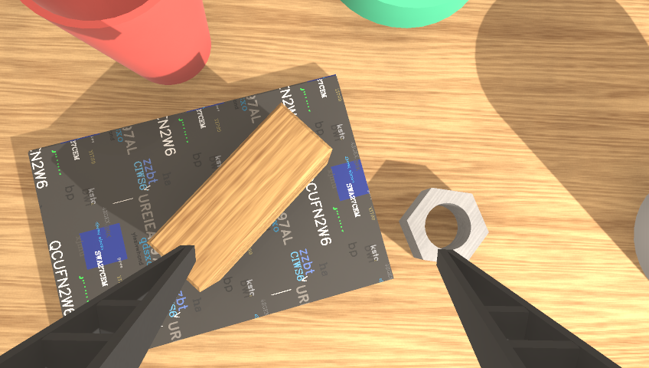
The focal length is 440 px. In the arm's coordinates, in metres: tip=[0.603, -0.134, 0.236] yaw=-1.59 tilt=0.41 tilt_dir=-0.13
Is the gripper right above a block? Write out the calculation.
Block: pixel (244, 195)
Going straight down, the gripper lands at: (309, 240)
Offset right in the image ≈ -0.028 m
Offset up in the image ≈ 0.020 m
Image right, in the arm's axes = (cos(yaw), sin(yaw)) = (cos(-1.59), sin(-1.59)) = (-0.019, -1.000)
Image up, in the arm's axes = (-sin(yaw), cos(yaw)) = (1.000, -0.019)
Move = offset right × image right + offset up × image up = -0.028 × (-0.019, -1.000) + 0.020 × (1.000, -0.019) = (0.021, 0.028) m
Goal = tip + move = (0.603, -0.134) + (0.021, 0.028) = (0.624, -0.106) m
Length of the move = √(0.021² + 0.028²) = 0.035 m
Lined up (within 0.02 m)? 0.035 ≥ 0.02, so no
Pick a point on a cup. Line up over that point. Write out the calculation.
Cup: pixel (138, 34)
Going straight down, the gripper lands at: (309, 240)
Offset right in the image ≈ -0.070 m
Offset up in the image ≈ 0.083 m
Image right, in the arm's axes = (cos(yaw), sin(yaw)) = (cos(-1.59), sin(-1.59)) = (-0.019, -1.000)
Image up, in the arm's axes = (-sin(yaw), cos(yaw)) = (1.000, -0.019)
Move = offset right × image right + offset up × image up = -0.070 × (-0.019, -1.000) + 0.083 × (1.000, -0.019) = (0.084, 0.068) m
Goal = tip + move = (0.603, -0.134) + (0.084, 0.068) = (0.687, -0.066) m
Length of the move = √(0.084² + 0.068²) = 0.108 m
Lined up already (within 0.02 m)? 0.108 ≥ 0.02, so no
